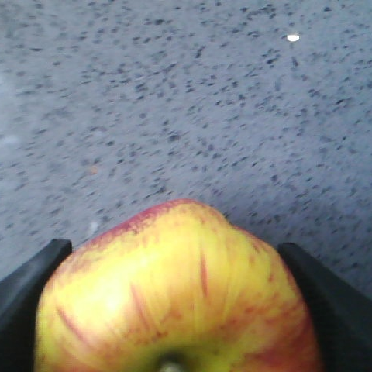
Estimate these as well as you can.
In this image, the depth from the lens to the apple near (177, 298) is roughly 82 mm.
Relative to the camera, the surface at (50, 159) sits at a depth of 165 mm.
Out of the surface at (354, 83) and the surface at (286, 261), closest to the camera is the surface at (286, 261).
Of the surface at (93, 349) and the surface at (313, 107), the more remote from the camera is the surface at (313, 107).
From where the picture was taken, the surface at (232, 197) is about 169 mm away.
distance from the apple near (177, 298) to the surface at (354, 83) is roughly 135 mm
